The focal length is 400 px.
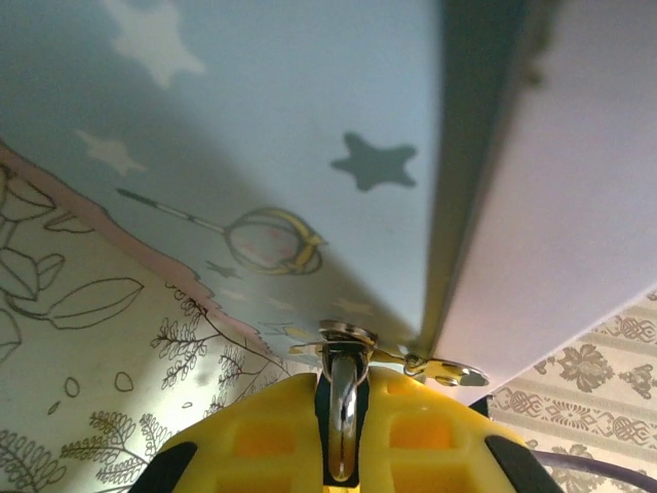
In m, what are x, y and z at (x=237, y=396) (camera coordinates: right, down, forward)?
(-0.033, 0.052, 0.137)

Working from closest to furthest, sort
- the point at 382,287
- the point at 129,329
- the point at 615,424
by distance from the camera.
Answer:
the point at 382,287 → the point at 129,329 → the point at 615,424

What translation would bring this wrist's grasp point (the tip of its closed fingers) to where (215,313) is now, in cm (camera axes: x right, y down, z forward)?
(-3.2, -1.7, 1.1)

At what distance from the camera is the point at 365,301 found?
67 mm

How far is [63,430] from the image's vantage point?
70 mm

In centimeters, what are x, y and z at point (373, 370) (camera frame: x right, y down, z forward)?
(0.9, 2.8, 9.1)

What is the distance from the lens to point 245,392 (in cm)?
14.4

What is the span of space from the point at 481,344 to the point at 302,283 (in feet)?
0.12

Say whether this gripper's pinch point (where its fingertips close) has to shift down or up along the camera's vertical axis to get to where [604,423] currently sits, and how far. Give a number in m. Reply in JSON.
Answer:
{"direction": "down", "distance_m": 0.214}

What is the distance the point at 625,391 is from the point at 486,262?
67.9cm

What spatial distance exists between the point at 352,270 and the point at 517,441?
1.49 inches

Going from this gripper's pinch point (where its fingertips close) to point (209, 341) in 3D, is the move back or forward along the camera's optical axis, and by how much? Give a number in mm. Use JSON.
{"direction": "forward", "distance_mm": 19}

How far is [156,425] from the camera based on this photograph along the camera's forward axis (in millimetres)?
96

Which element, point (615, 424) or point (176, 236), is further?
point (615, 424)

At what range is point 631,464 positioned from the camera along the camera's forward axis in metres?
0.54

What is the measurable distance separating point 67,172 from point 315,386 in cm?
5.9

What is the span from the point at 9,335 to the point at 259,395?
0.04 metres

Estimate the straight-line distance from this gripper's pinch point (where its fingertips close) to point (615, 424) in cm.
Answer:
64.3

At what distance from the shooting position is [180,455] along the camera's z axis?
0.06 metres

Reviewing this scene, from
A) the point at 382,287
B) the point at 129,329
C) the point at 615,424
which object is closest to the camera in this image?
the point at 382,287

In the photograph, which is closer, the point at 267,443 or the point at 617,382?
the point at 267,443

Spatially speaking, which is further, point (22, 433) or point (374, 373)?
point (374, 373)

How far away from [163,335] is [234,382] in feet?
0.16

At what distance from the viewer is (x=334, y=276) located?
6.2 cm

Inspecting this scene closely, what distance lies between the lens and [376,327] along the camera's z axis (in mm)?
77

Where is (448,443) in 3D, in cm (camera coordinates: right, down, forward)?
(2.0, 3.3, 6.7)

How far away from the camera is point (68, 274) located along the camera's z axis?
65 mm
